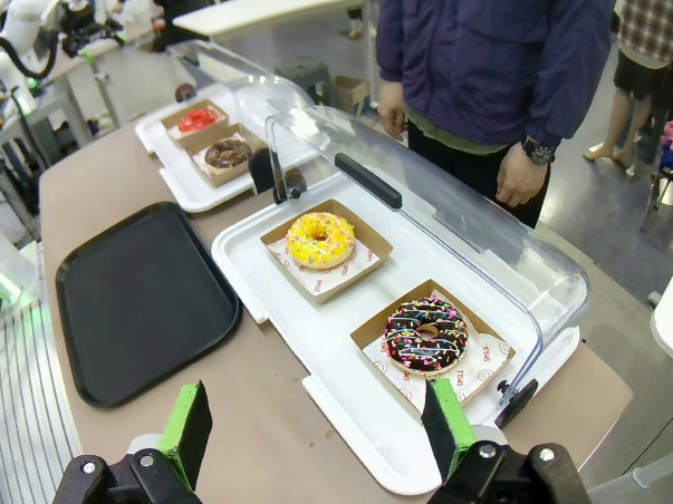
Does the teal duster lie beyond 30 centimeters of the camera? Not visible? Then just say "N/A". N/A
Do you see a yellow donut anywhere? Yes.
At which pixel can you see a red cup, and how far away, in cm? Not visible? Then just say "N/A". N/A
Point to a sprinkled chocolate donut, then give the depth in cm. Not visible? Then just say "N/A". <428, 336>, 45.0 centimeters
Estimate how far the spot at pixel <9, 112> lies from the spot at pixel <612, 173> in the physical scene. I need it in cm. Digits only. 279.2
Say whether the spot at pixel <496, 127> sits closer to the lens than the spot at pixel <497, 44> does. No.
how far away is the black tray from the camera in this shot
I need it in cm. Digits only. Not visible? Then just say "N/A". 59.2
